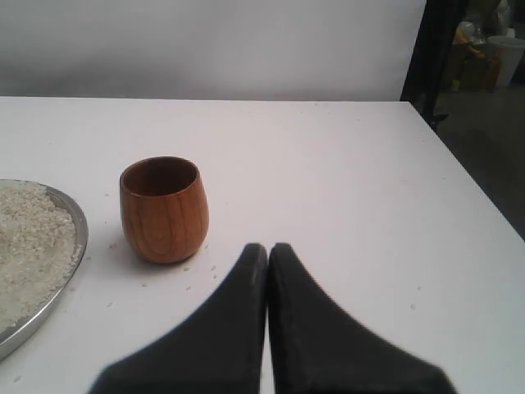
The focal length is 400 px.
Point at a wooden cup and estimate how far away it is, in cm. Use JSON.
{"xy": [165, 217], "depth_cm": 33.3}
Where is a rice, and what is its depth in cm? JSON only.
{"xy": [37, 229], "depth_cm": 36.9}
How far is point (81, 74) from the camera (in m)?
0.716
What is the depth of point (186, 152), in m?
0.545
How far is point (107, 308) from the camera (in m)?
0.328
